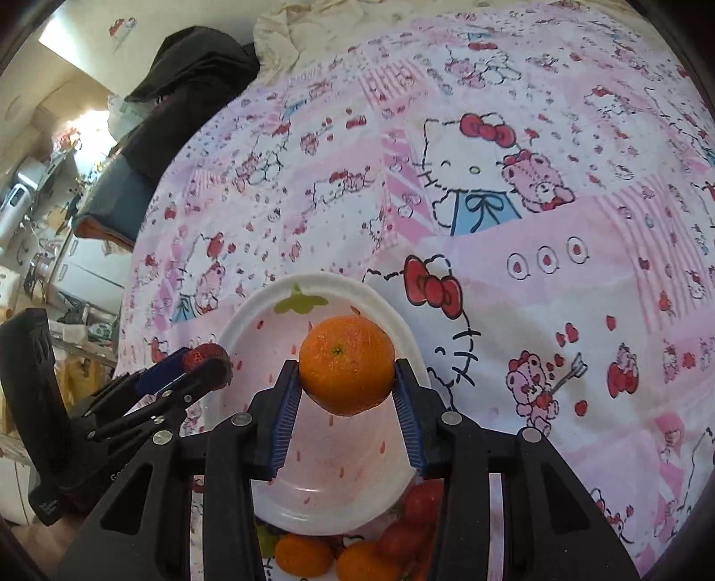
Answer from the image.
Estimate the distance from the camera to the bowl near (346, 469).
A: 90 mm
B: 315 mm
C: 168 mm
C: 168 mm
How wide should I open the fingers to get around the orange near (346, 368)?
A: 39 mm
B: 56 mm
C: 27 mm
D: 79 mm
A: 39 mm
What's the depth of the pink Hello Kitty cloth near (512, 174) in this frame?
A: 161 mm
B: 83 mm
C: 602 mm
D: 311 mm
A: 161 mm
